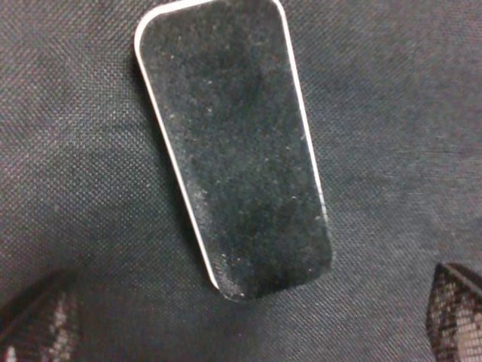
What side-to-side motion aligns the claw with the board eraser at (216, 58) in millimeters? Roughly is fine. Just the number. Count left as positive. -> 13
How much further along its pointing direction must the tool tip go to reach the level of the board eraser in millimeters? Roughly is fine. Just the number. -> 72
